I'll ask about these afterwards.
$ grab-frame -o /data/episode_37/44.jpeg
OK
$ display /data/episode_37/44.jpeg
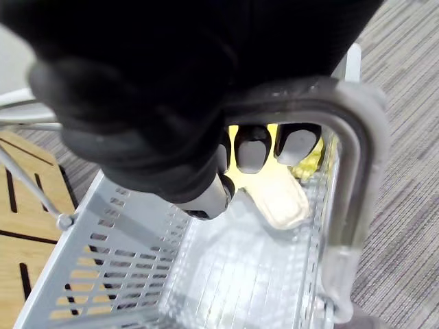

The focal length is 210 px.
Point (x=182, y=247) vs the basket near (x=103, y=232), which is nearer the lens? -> The basket near (x=103, y=232).
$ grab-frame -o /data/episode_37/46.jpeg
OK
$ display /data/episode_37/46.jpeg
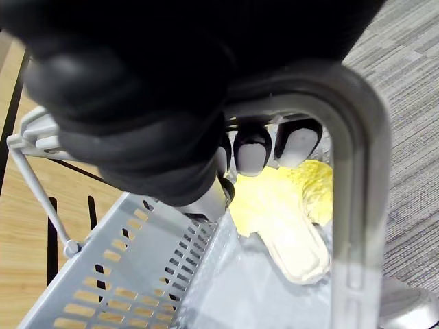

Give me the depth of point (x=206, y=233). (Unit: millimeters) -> 332 millimeters.
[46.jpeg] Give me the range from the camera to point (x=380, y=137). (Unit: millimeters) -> 53 millimeters.
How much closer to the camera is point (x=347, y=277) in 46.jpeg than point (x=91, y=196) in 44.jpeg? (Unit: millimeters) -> 167 millimeters.
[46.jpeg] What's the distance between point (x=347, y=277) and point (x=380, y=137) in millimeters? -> 46 millimeters.
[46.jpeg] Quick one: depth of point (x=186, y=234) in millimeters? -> 302 millimeters.
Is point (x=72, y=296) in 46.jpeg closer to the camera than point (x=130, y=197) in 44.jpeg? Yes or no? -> Yes.
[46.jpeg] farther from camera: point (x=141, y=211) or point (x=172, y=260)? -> Point (x=172, y=260).
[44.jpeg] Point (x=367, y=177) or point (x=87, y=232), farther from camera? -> Point (x=87, y=232).
